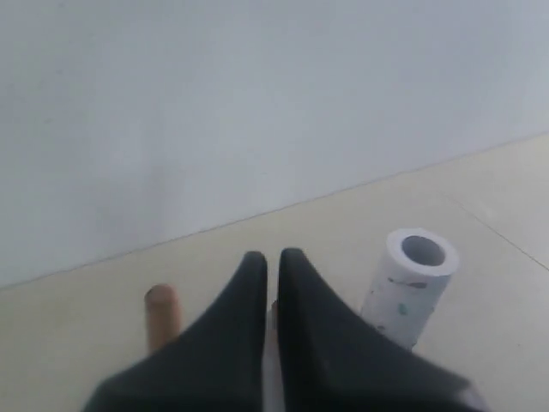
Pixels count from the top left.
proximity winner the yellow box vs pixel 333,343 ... not in the image
